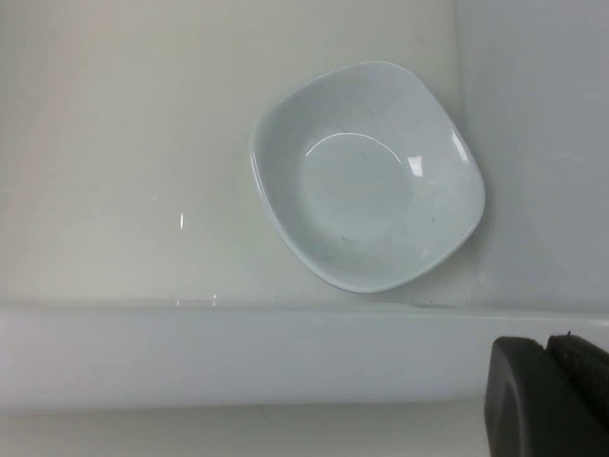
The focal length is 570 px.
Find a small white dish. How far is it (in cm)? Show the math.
Location: (368, 174)
Edge pixels: (312, 81), (420, 274)
Span in the image = √((420 − 312)² + (274 − 81)²) = 221 px
Actual span ≈ 13.6 cm
Depth = focal length × actual span / span in the image = 570 × 13.6 / 221 = 35.1 cm
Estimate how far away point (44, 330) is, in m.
0.162
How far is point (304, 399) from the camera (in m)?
0.176
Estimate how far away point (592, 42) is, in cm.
27.4
